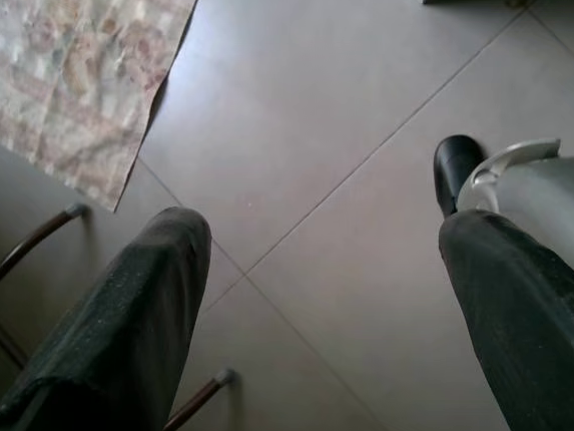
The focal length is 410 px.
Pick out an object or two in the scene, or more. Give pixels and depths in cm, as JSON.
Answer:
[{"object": "patterned rug", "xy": [79, 62], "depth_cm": 72.8}]

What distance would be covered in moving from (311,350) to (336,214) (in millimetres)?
248

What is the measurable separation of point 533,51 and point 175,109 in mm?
552

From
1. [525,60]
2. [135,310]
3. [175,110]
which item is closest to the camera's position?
[135,310]

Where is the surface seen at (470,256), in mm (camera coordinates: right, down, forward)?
(39, 9, 84)

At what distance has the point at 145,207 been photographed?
0.750 meters

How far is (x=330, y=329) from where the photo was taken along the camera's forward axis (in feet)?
2.282

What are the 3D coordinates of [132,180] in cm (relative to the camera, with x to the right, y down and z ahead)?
(-28.0, -6.3, 74.7)

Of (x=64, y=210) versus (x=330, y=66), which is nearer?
(x=330, y=66)

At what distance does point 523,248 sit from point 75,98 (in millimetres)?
826

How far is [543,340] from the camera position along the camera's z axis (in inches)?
2.39

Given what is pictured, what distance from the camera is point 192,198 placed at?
720 mm

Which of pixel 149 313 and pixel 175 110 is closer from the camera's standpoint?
pixel 149 313

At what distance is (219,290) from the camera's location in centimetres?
74.0

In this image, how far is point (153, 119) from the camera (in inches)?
28.00

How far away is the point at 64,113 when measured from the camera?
757 millimetres

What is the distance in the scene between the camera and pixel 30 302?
86.9 centimetres

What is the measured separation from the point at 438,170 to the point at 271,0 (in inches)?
14.26
